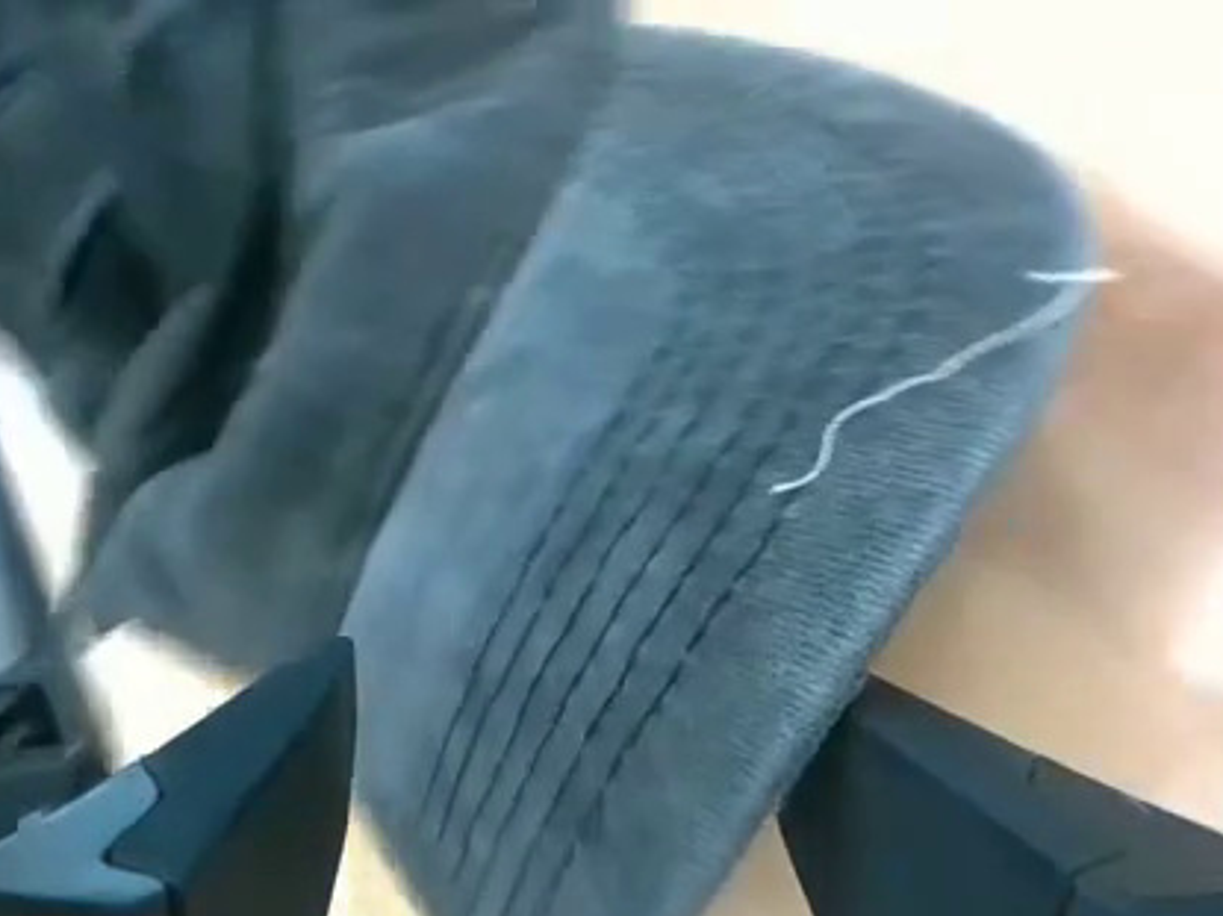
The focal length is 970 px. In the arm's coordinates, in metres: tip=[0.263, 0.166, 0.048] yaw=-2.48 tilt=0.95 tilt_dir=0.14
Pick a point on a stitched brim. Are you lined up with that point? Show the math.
Stitched brim: pixel (711, 590)
Where the gripper would land if lowered straight down: (587, 693)
Error right in the picture ≈ 0.014 m
Error up in the picture ≈ 0.012 m
Picture right, in the arm's axes = (cos(yaw), sin(yaw)) = (cos(-2.48), sin(-2.48)) = (-0.789, -0.614)
Picture up, in the arm's axes = (-sin(yaw), cos(yaw)) = (0.614, -0.789)
Move = error right × picture right + error up × picture up = 0.014 × (-0.789, -0.614) + 0.012 × (0.614, -0.789) = (-0.004, -0.018) m
Goal = tip + move = (0.263, 0.166) + (-0.004, -0.018) = (0.259, 0.148) m
Length of the move = √((-0.004)² + (-0.018)²) = 0.018 m
Lined up (within 0.02 m)? 0.018 < 0.02, so yes
